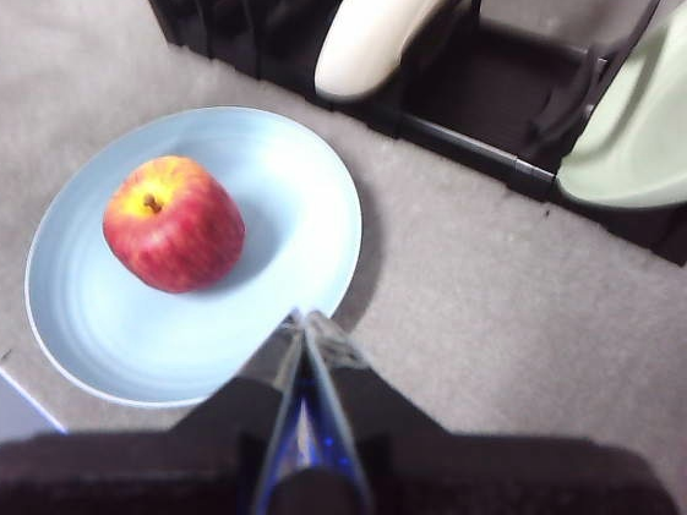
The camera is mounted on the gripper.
1. If the apple were nudged away from the picture's centre line, which way would it travel, right or left?
Left.
2. If this photo were rotated a quarter turn anticlockwise, which part would the apple end up in, bottom or top?
Bottom.
3. If the robot was trying to centre the blue plate near (138, 344), did its aim overshoot to the left?
No.
